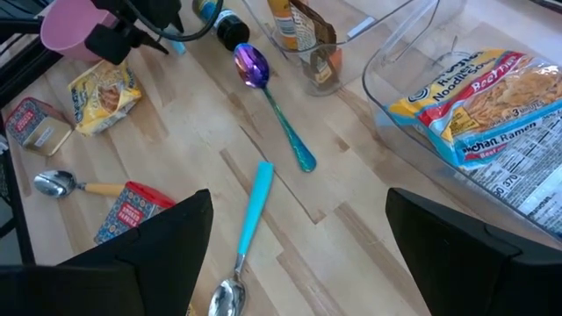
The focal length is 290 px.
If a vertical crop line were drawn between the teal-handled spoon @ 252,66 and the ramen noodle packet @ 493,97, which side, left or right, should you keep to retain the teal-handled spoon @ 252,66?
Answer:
left
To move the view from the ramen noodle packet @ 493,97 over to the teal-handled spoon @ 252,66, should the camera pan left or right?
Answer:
left
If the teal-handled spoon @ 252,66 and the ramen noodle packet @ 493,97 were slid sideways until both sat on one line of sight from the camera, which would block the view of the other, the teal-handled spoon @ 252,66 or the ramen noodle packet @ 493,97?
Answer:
the ramen noodle packet
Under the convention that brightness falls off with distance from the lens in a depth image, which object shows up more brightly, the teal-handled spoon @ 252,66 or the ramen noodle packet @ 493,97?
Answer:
the ramen noodle packet
